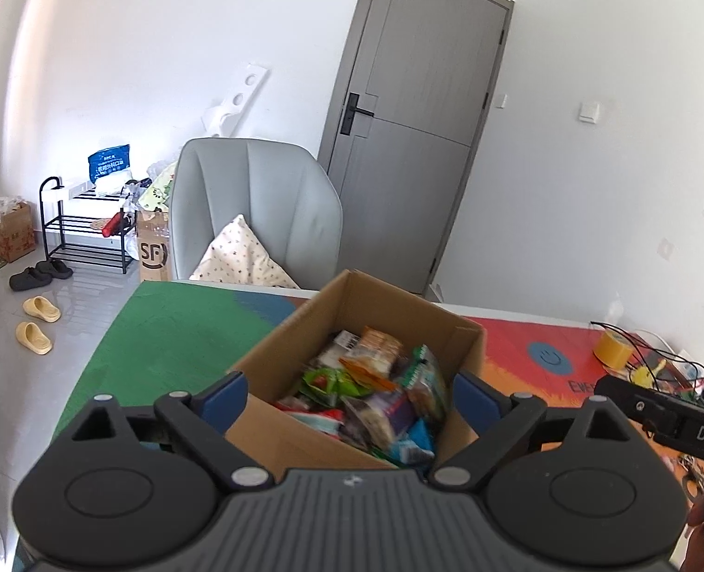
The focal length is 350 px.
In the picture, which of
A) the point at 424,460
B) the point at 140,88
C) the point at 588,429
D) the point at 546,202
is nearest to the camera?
the point at 588,429

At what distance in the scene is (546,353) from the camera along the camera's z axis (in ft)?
1.708

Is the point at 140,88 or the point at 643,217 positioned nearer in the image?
the point at 643,217

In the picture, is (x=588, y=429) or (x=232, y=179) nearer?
(x=588, y=429)

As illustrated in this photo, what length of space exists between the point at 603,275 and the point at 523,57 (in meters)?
1.259

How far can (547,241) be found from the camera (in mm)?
1252

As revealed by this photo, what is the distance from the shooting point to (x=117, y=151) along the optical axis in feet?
4.779

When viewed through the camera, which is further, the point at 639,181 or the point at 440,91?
the point at 440,91

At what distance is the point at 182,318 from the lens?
0.390 metres

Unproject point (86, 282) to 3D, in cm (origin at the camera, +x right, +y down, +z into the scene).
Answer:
(-148.1, -3.1, 151.3)

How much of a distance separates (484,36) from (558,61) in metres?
0.590

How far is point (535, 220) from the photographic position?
52.49 inches

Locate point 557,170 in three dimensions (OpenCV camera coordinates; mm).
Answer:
(854, -488, 1201)

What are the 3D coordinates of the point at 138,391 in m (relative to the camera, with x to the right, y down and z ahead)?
(-0.205, 0.100, 0.275)

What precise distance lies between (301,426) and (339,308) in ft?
0.675

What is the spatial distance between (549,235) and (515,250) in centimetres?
22.5

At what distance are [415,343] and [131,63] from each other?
6.605 feet

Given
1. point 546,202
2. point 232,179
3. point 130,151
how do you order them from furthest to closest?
point 130,151 → point 546,202 → point 232,179

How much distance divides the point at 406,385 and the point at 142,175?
76.50 inches

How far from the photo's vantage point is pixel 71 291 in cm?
140.9

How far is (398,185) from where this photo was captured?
1.908 meters

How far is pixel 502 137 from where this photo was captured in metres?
1.597

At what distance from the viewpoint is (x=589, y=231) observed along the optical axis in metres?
1.029
